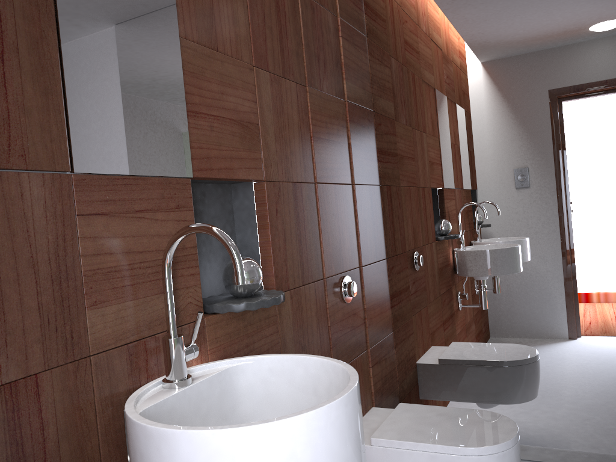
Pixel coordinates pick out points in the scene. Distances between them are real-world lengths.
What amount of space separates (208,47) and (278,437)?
3.06ft

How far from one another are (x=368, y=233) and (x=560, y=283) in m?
0.74

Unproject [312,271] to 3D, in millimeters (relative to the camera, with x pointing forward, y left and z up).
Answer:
(1695, -14, -129)

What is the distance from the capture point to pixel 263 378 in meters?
1.16

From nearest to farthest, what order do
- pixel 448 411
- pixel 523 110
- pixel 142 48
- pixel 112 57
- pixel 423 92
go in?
pixel 112 57 < pixel 142 48 < pixel 448 411 < pixel 523 110 < pixel 423 92

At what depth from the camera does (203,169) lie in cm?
124

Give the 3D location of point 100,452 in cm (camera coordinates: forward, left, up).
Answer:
(93, 36, -39)

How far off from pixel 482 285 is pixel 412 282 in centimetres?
28

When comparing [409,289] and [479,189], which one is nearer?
[479,189]

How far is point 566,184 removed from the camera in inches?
77.6

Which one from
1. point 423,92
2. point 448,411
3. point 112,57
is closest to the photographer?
point 112,57

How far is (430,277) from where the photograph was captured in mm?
2225

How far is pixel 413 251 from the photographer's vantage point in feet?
7.39

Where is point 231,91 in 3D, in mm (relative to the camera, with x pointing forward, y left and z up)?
(1370, 195, 358)

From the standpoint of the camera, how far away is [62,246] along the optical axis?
0.89m

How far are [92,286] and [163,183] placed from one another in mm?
277

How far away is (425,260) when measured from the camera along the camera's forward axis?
87.8 inches

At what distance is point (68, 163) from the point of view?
2.99 ft

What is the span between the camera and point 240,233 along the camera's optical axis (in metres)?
1.53

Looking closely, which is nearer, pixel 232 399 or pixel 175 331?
pixel 175 331

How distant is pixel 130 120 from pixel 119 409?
545 millimetres

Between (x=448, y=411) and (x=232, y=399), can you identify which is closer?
(x=232, y=399)

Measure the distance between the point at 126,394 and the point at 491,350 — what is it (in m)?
1.58
